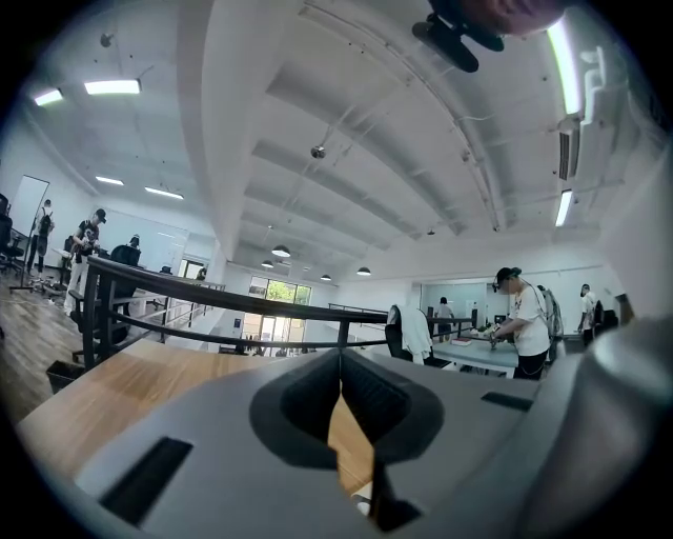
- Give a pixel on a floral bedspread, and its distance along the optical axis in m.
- not in this picture
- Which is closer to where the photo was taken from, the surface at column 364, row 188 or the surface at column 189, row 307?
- the surface at column 189, row 307
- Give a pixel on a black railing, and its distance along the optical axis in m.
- column 209, row 299, 0.61 m
